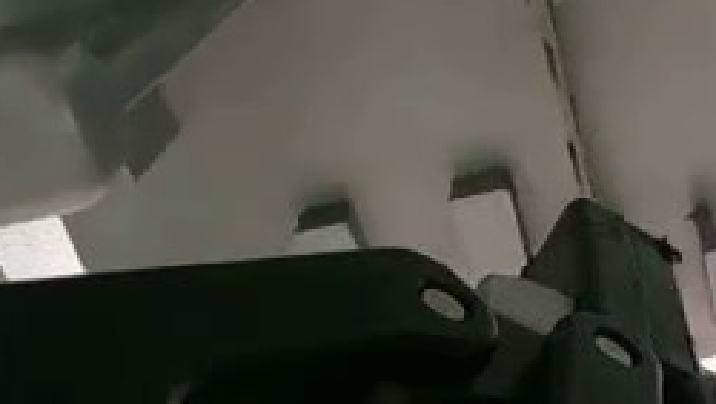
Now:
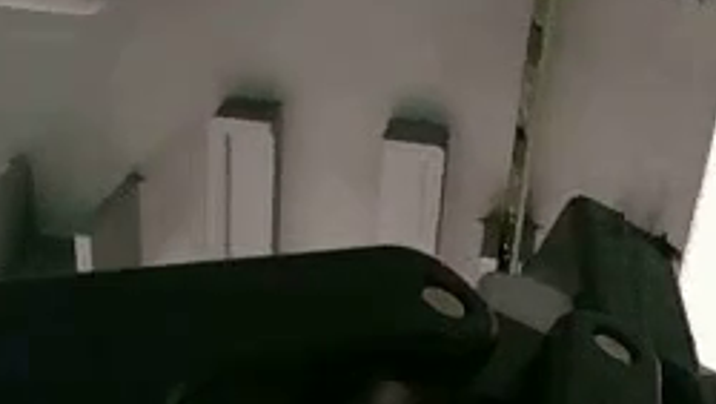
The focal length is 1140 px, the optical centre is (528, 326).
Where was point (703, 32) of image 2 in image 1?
out of view
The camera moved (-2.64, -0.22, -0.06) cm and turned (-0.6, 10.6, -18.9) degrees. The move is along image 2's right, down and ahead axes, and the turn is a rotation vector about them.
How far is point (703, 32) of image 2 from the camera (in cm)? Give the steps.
In image 1: out of view, so can't triangulate
Depth by eye: about 30.5 cm
